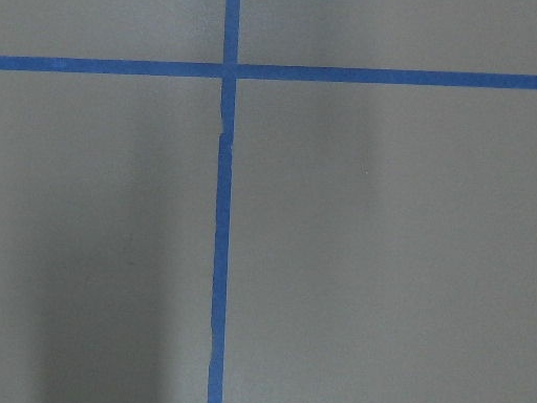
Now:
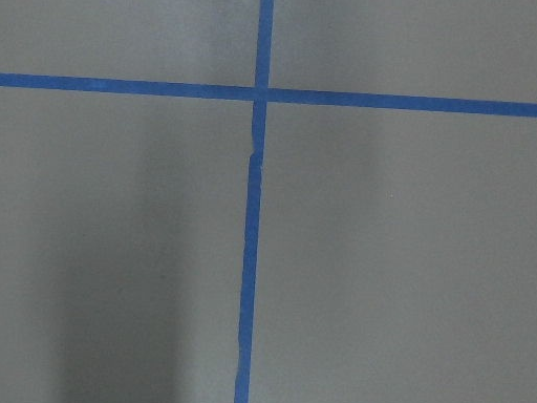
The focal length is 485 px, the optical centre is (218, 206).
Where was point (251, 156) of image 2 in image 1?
[220, 136]
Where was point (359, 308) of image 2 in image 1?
[335, 291]
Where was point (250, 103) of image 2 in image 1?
[218, 80]
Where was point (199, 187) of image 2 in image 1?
[167, 169]
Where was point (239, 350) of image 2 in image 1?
[212, 337]
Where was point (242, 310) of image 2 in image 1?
[215, 296]
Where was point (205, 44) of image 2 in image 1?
[170, 19]
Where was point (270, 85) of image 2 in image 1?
[239, 61]
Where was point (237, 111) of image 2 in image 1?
[205, 89]
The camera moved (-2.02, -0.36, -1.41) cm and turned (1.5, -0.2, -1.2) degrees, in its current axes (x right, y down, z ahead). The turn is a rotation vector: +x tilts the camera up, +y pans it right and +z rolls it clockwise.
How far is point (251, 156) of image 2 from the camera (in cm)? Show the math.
Match in image 1: (220, 136)
Lens distortion: small
Without the rotation = (220, 136) rotated by (-1.5, 0.2, 1.2) degrees = (223, 149)
Disparity in x = 223 - 251 = -28 px
Pixels from centre = 223 - 218 = 5 px
Depth = (focal length * move right - pixels from centre * move ahead) / disparity = (485 * (-2.02) - 5 * (-1.41)) / (-28) = (-979.7 - (-7.05)) / (-28) = -972.65 / (-28) = 34.7 cm
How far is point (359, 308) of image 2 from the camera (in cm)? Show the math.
Match in image 1: (335, 291)
Lens distortion: small
Without the rotation = (335, 291) rotated by (-1.5, 0.2, 1.2) degrees = (335, 307)
Disparity in x = 335 - 359 = -24 px
Pixels from centre = 335 - 218 = 117 px
Depth = (focal length * move right - pixels from centre * move ahead) / disparity = (485 * (-2.02) - 117 * (-1.41)) / (-24) = (-979.7 - (-164.97)) / (-24) = -814.73 / (-24) = 33.9 cm
